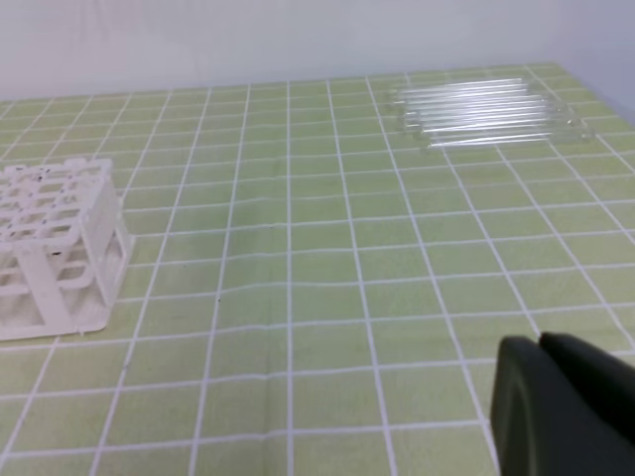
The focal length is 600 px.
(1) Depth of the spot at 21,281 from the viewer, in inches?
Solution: Maybe 13.9 inches.
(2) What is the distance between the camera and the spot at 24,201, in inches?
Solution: Estimated at 14.7 inches.
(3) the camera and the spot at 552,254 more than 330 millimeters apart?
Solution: yes
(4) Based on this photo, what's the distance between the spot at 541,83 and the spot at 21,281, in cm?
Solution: That's roughly 56.7 centimeters.
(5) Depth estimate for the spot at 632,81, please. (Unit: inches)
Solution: Its depth is about 29.6 inches.
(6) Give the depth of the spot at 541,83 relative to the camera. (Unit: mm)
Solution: 670 millimeters or so.
